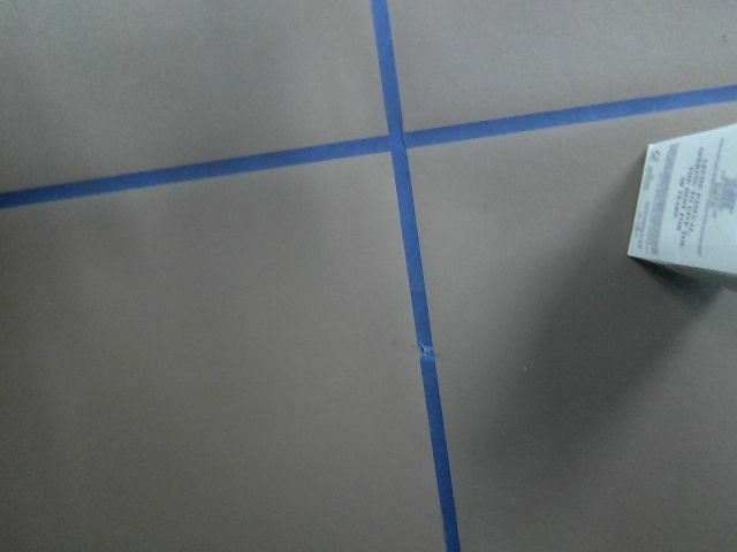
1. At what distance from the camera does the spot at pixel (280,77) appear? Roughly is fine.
13 inches
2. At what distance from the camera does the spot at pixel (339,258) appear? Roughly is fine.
13 inches
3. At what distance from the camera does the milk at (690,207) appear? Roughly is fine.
11 inches
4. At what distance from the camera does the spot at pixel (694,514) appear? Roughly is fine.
14 inches
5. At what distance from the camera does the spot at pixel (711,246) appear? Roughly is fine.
10 inches
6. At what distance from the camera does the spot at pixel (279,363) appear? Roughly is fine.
13 inches
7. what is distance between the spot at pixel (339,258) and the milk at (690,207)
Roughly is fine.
8 inches
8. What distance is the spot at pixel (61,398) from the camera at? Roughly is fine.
14 inches
